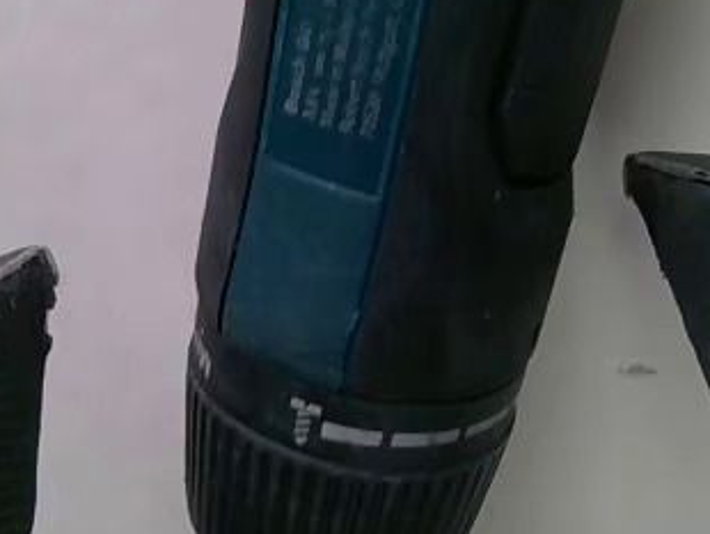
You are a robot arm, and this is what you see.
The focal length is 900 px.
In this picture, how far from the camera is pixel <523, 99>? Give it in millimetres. 89
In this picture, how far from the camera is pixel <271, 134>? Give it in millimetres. 90
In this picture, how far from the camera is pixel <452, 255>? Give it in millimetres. 91
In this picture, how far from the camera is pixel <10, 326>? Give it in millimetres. 94
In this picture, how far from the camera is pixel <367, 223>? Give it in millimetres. 89
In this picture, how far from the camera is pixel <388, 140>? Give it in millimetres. 85
